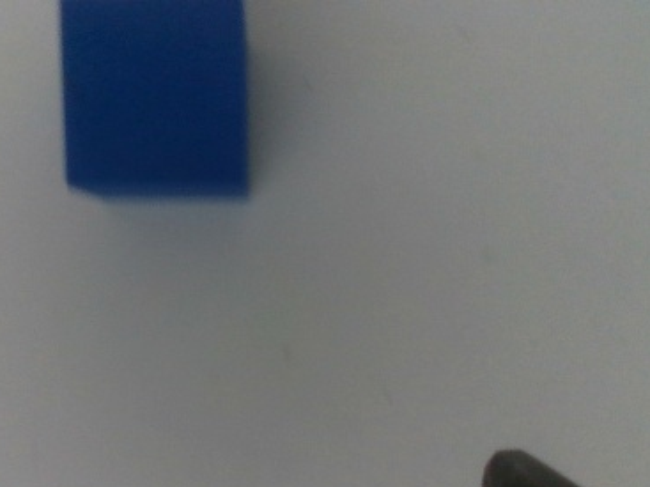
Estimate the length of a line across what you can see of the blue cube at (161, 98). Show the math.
True size ≈ 4.7 cm
Endpoints: (64, 98), (245, 98)
Size in the image = 245 - 64 = 181 px
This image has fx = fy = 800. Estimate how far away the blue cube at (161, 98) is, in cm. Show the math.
Depth = focal length · true size / size in the image = 800 · 4.7 / 181 = 20.8 cm
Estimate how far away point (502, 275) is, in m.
0.258
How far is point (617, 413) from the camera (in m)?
0.258
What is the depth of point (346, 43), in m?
0.257
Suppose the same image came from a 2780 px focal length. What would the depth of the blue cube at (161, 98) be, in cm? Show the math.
Depth = focal length · true size / size in the image = 2780 · 4.7 / 181 = 72.2 cm
